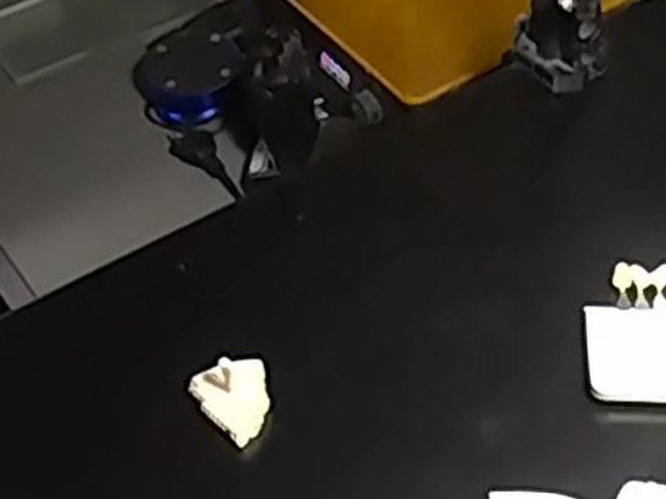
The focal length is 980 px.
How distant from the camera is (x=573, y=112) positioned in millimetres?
530

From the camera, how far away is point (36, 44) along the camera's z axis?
1055 mm

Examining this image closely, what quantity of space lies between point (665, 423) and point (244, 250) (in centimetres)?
21.1

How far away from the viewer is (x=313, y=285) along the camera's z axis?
1.530 feet

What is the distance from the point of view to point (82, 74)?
3.629 feet

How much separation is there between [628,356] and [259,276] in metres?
0.176

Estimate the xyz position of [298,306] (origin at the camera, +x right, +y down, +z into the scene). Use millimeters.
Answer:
(-15, 27, 461)

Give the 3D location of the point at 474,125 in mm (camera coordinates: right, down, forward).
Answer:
(78, -67, 533)

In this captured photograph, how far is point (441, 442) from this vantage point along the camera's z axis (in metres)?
0.382

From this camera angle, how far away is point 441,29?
0.736 metres

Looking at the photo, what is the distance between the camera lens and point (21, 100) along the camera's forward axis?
3.650ft

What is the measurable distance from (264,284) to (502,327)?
11.7 cm

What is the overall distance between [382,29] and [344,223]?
30.3 centimetres

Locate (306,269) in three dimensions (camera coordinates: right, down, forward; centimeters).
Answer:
(-1.1, 1.0, 47.0)

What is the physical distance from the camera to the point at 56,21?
3.393ft

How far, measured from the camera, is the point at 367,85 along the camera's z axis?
73.6 centimetres

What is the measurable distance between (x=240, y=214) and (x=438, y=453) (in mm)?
163
